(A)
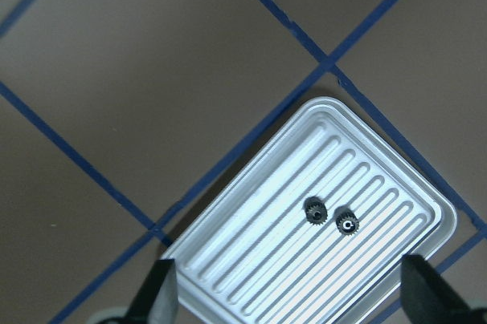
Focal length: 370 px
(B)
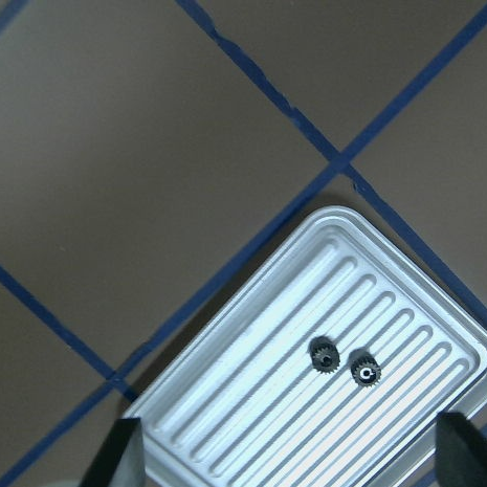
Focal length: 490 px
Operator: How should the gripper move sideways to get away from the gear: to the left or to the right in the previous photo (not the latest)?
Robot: left
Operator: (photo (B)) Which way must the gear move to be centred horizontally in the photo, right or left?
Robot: left
